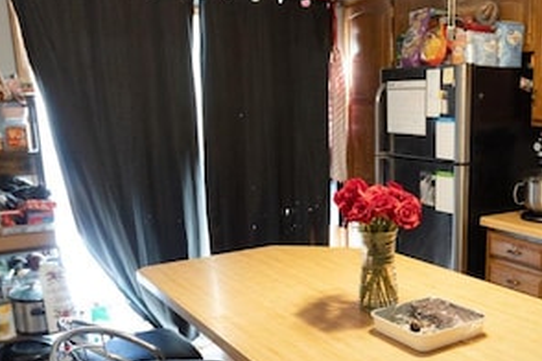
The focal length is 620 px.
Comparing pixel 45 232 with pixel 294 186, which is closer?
pixel 45 232

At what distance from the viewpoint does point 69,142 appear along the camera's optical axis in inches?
140

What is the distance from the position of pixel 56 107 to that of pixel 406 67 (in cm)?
182

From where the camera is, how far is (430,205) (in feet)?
10.7

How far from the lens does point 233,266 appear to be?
235cm

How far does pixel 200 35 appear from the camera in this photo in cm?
385

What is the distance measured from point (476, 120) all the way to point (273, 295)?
1606 mm

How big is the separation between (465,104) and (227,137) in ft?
4.90

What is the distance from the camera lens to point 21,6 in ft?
11.2

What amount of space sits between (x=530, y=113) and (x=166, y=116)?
78.8 inches

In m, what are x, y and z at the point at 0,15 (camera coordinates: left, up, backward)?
(1.25, 0.77, -3.46)

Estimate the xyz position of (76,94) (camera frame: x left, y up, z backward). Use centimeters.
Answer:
(96, 42, -355)

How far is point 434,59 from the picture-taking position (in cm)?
327

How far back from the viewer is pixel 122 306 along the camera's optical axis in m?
3.83

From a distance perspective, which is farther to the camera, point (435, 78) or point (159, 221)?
point (159, 221)

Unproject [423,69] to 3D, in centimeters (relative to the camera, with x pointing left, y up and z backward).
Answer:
(-79, 58, -324)

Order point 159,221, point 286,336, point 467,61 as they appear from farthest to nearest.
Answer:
point 159,221, point 467,61, point 286,336

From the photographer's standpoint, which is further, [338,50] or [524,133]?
[338,50]

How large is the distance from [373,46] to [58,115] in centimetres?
181

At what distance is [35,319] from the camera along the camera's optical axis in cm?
317

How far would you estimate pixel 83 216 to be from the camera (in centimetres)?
359

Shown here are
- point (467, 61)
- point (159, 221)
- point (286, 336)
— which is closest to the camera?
point (286, 336)

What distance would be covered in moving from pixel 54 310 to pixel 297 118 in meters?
1.81
